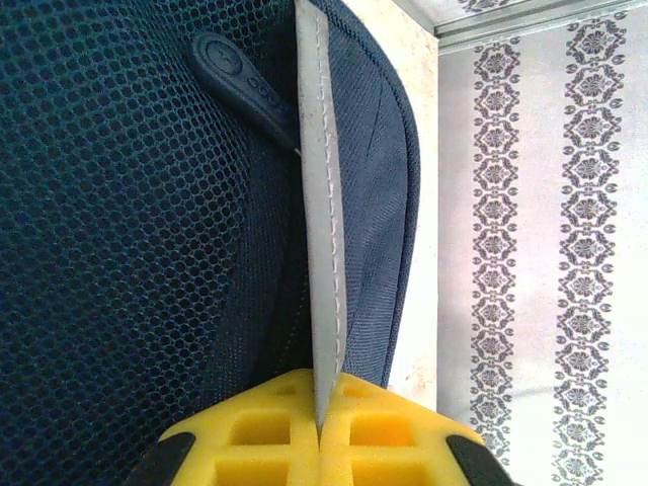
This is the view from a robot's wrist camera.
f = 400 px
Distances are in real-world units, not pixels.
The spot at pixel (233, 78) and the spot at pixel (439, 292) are seventy centimetres apart.
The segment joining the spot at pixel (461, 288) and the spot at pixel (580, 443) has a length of thirty centimetres.
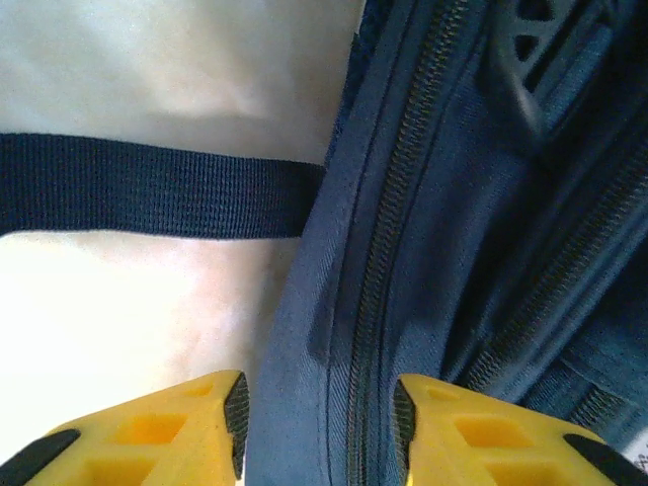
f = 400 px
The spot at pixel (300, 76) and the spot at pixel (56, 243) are nine centimetres apart.
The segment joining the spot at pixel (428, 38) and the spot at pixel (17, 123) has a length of ten centimetres.
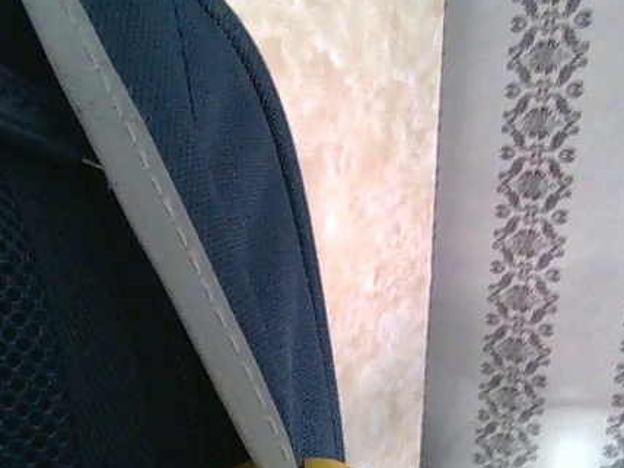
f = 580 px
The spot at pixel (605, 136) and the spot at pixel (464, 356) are twenty-seven centimetres apart.
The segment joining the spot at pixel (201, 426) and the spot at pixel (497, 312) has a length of fifty-eight centimetres.
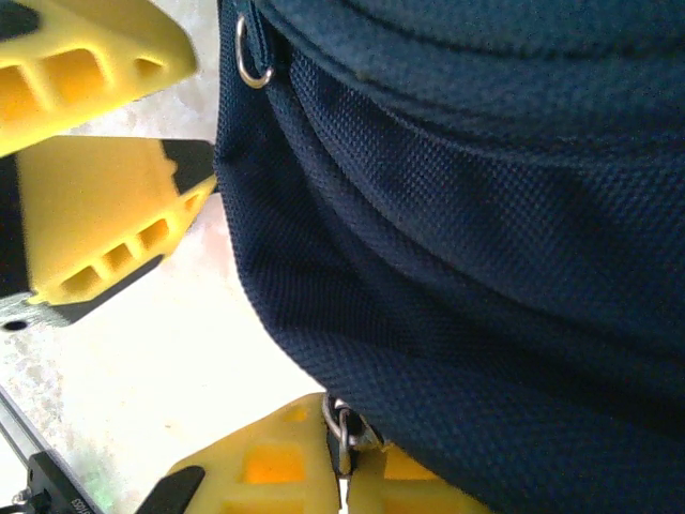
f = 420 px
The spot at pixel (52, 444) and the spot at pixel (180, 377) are twenty-one centimetres apart.
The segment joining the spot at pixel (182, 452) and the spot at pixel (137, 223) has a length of seventeen centimetres.
